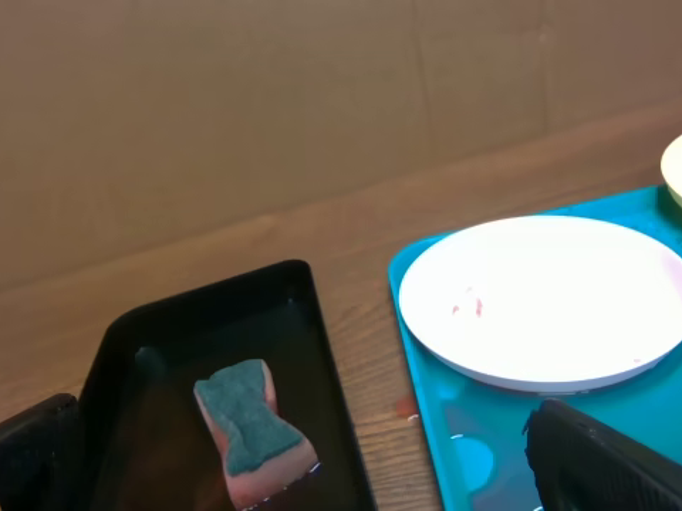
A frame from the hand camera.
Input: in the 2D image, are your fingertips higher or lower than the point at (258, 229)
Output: Lower.
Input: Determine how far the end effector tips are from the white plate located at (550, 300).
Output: 296 millimetres.
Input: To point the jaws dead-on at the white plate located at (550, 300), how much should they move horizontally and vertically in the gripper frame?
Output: Right 176 millimetres, down 102 millimetres.
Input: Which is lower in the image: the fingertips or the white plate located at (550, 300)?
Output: The fingertips.
